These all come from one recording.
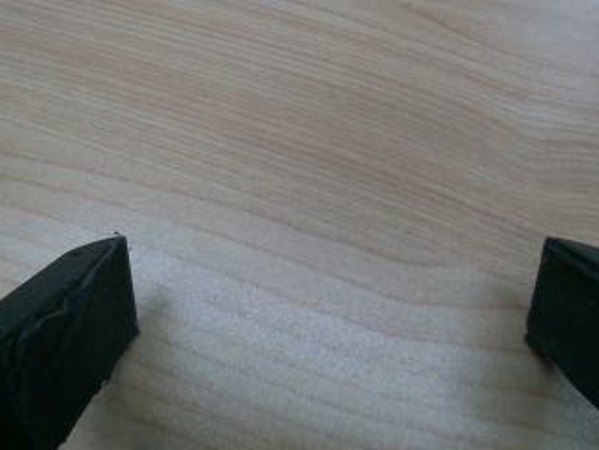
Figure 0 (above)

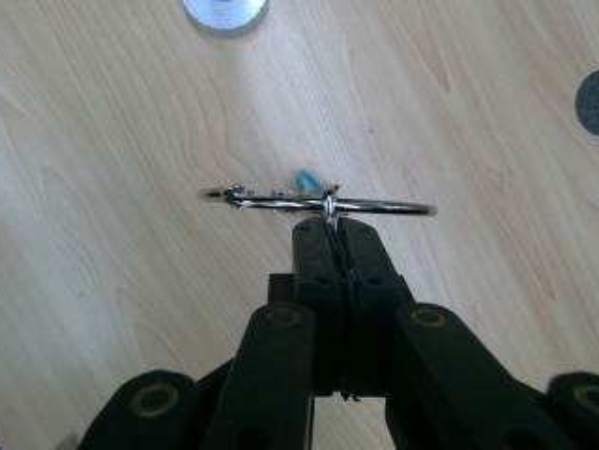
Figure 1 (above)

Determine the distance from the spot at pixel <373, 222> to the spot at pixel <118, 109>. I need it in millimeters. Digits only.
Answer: 194
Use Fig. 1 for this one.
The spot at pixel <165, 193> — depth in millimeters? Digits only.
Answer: 284
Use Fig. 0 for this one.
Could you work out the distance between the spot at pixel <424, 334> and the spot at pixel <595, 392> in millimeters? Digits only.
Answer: 34
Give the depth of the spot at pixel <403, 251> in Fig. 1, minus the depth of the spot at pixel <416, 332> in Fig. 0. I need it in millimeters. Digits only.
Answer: 202
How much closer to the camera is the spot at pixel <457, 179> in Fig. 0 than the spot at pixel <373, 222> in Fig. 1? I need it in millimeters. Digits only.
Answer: 179
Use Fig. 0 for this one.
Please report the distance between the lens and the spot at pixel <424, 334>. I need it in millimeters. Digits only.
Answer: 97
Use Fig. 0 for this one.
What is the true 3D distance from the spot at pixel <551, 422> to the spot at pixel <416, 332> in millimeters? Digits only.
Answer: 34
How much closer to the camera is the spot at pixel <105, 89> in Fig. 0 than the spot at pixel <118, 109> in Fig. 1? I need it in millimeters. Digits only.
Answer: 148
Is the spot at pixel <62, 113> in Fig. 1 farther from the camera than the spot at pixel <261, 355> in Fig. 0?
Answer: yes
